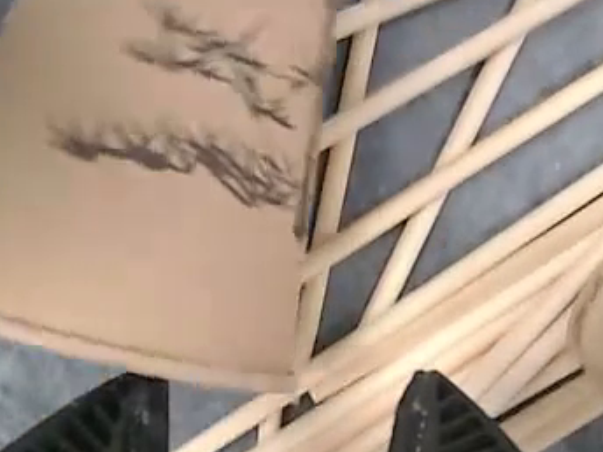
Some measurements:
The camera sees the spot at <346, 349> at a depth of 18.7 cm.
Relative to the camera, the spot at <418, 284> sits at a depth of 19.5 cm.
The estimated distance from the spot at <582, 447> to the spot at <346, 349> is 6.7 cm.
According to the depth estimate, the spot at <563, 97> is 19.3 cm from the camera.
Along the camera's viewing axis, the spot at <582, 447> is 20.4 cm out.
